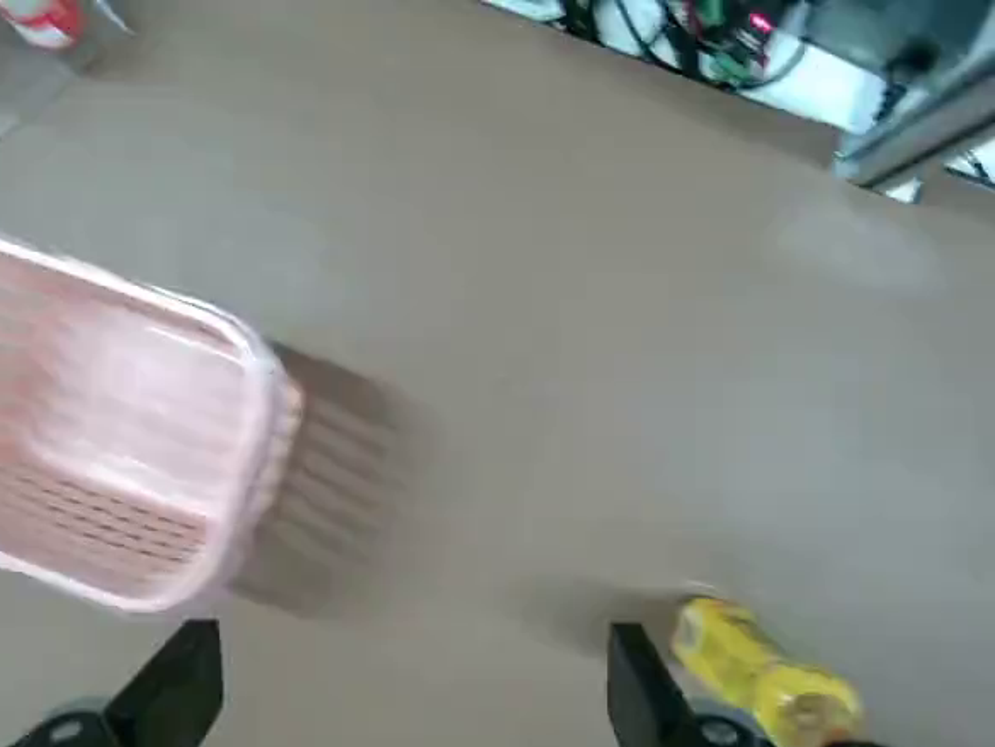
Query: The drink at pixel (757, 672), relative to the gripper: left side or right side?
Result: right
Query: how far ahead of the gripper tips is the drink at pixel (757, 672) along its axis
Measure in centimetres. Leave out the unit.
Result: 23.7
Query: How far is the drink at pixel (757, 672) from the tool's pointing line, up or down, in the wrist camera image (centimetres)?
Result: down 13.8
